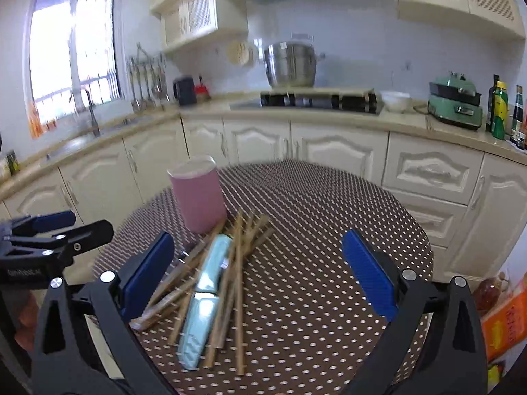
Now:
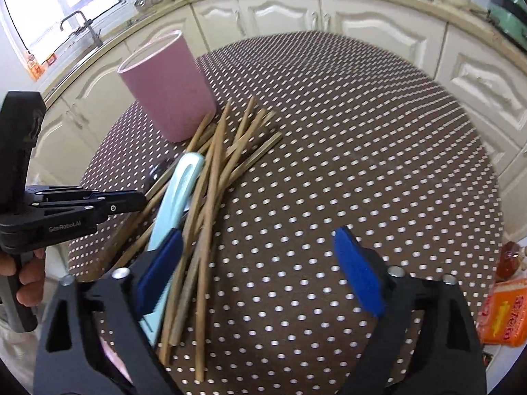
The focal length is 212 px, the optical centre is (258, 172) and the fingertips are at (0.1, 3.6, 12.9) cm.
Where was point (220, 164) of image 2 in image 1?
[241, 242]
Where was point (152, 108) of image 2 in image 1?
[187, 207]
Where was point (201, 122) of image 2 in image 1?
[219, 221]
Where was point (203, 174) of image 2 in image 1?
[232, 246]
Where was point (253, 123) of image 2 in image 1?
[258, 222]
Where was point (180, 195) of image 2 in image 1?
[219, 258]
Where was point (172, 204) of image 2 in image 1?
[214, 263]
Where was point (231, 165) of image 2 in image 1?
[246, 246]
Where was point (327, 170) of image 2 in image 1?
[309, 250]
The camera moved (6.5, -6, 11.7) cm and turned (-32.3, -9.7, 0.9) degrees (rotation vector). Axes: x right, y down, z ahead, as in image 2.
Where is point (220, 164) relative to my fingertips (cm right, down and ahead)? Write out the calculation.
Match in image 1: (241, 242)
Lens distortion: small
Without the rotation = (241, 242) rotated by (32.3, 9.7, -0.9) degrees = (278, 119)
Shift in x = 278 - 220 = 58 px
Pixels from centre = 278 - 258 = 20 px
Depth = (focal length · move right - pixels from centre · move ahead) / shift = (212 · 6.5 - 20 · 11.7) / 58 = (1378 - 234) / 58 = 1144 / 58 = 19.7 cm
Right of the camera = (x - centre x) · depth / focal length = (220 - 258) · 19.7 / 212 = -3.5 cm
Down from the camera = (y - centre y) · depth / focal length = (164 - 172) · 19.7 / 212 = -0.7 cm
From the fingertips = (right, down, depth) - fingertips = (-3.5, -0.7, 19.7) - (0.1, 3.6, 12.9) = (-3.6, -4.3, 6.8) cm
Would closing now pinch that exact spot? no
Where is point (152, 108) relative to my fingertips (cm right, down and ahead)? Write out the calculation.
Match in image 1: (187, 207)
Lens distortion: too large to triangulate
Estimated depth ≈ 20.8 cm
Right of the camera ≈ -11.8 cm
Down from the camera ≈ -7.2 cm
From the fingertips = (right, down, depth) - fingertips = (-11.8, -7.2, 20.8) - (0.1, 3.6, 12.9) = (-11.9, -10.8, 7.9) cm
Would closing now pinch that exact spot? no
